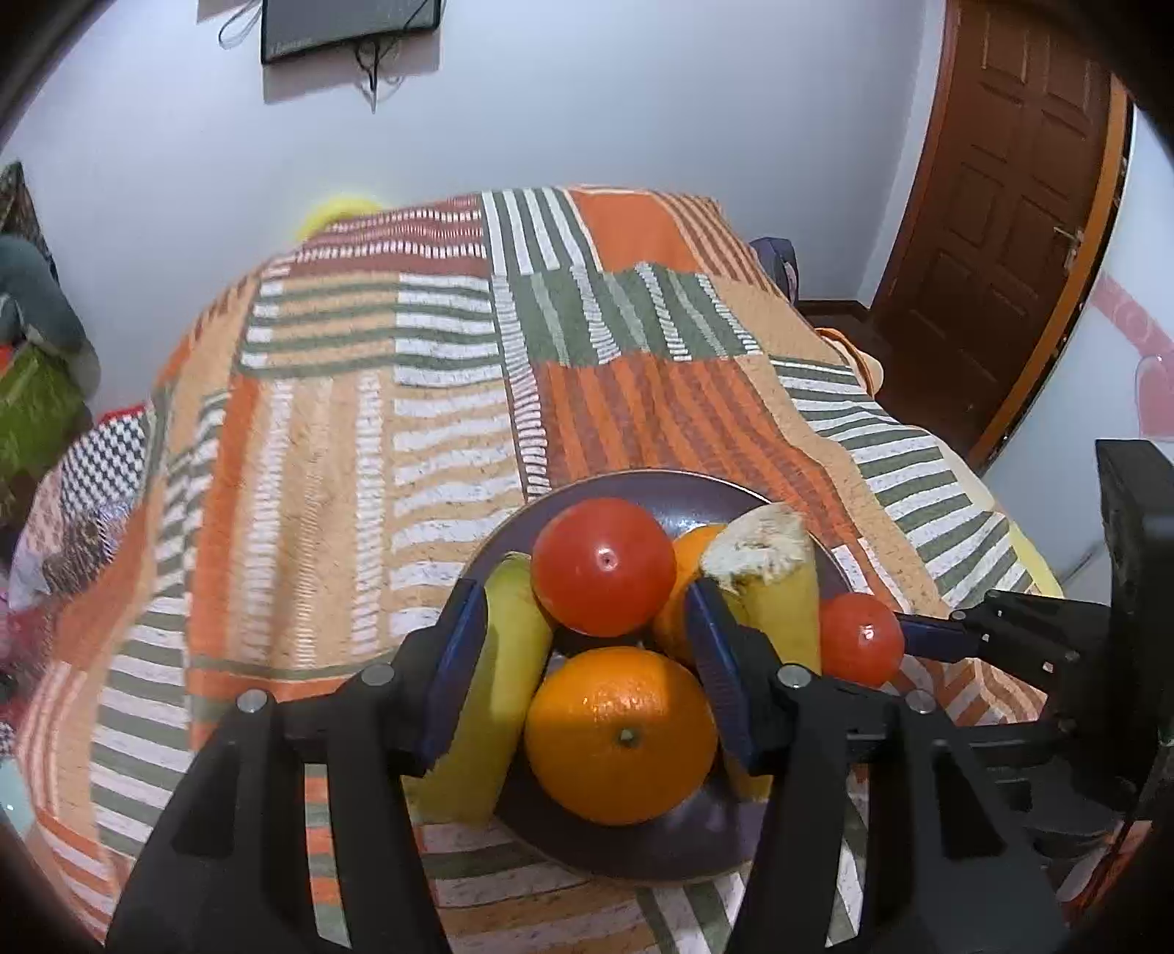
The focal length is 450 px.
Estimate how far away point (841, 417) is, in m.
0.330
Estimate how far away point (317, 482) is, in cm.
22.8
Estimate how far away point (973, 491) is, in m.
0.291
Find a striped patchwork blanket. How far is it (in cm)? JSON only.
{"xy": [425, 369], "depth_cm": 29.0}
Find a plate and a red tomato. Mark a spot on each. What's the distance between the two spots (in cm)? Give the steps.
Plate: pixel (706, 836), depth ~ 13.0 cm
Red tomato: pixel (605, 564), depth ~ 14.2 cm
Offset across the image ~ 12.1 cm
Depth offset = 14.2 - 13.0 = 1.2 cm
Total distance = sqrt(offset across the image**2 + depth offset**2) = sqrt(12.1**2 + 1.2**2) = 12.2 cm
